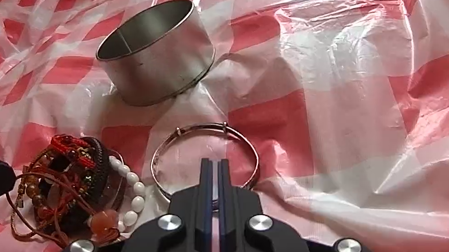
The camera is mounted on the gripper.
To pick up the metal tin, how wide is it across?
3 inches.
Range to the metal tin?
8 inches.
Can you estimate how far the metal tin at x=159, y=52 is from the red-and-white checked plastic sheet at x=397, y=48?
7 inches.
